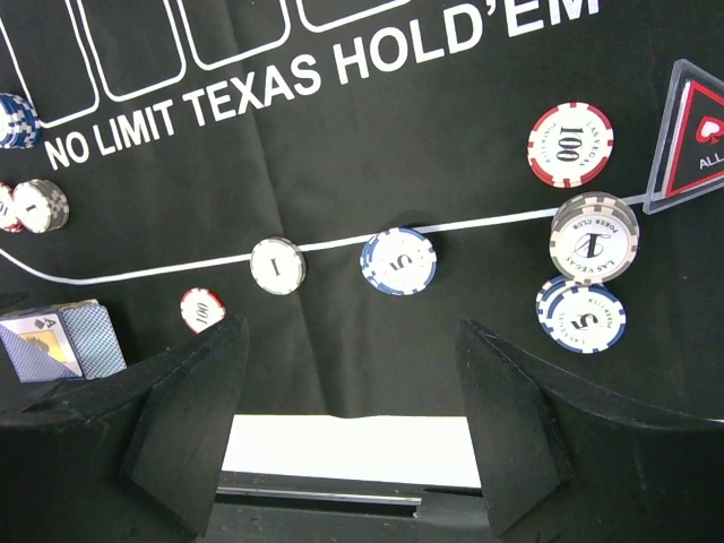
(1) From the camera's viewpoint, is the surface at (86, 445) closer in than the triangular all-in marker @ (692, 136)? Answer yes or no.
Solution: yes
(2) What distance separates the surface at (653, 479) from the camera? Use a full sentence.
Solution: The range from the camera to the surface at (653, 479) is 5.5 centimetres.
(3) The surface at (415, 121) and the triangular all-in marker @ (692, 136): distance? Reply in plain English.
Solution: Straight-line distance, the surface at (415, 121) to the triangular all-in marker @ (692, 136): 13.5 centimetres.
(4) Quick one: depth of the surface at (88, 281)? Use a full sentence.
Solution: The distance from the camera to the surface at (88, 281) is 37.6 centimetres.
